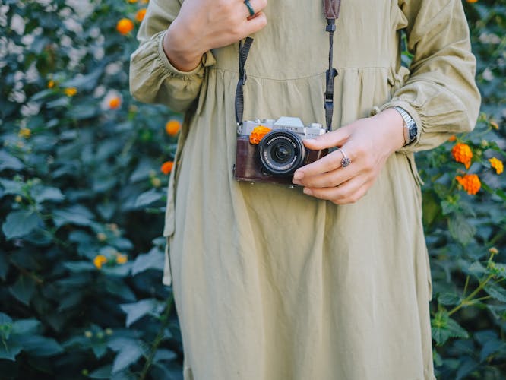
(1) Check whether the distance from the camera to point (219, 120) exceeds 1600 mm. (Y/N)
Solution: N
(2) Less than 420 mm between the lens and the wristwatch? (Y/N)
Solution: N
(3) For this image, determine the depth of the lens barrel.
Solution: 971 mm
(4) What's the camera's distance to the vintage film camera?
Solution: 972 mm
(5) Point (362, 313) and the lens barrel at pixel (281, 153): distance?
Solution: 236 mm
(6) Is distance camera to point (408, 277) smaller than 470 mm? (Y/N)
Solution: N
